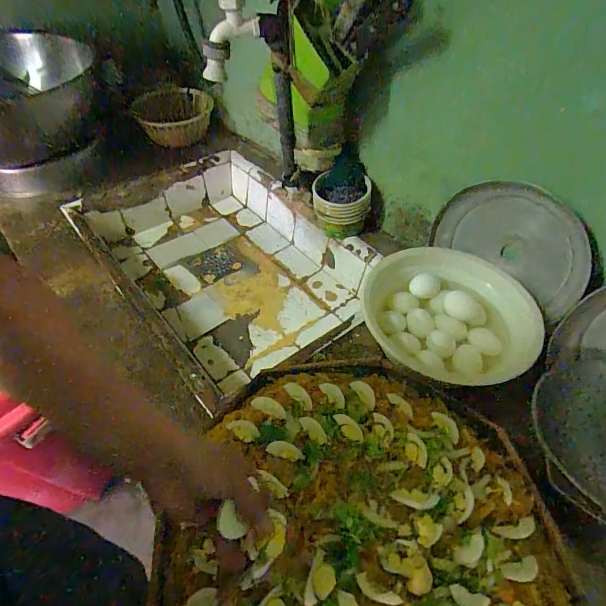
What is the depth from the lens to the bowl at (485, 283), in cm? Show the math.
Opposite edges: (362, 315), (542, 315)
Actual size across the view ≈ 28.5 cm
Apparent size = 542 - 362 = 180 px
Focal length ≈ 390 px
Distance from the camera = focal length · actual size / apparent size = 390 · 28.5 / 180 = 61.8 cm
